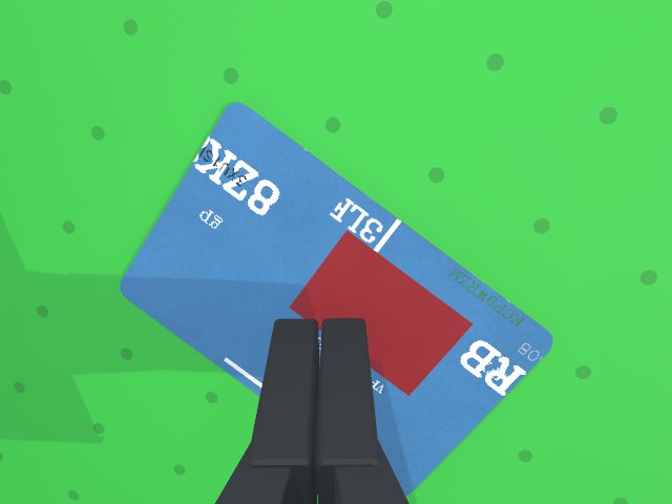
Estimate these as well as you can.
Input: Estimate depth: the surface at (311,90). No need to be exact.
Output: around 9 centimeters
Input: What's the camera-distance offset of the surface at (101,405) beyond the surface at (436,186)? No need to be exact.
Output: around 2 centimeters
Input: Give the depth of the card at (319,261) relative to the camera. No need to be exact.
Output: around 10 centimeters
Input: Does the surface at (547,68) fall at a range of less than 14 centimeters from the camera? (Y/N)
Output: Y
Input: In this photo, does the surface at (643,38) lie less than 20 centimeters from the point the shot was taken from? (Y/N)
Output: Y
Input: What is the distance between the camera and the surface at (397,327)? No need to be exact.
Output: around 10 centimeters
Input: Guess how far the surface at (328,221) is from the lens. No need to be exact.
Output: around 10 centimeters
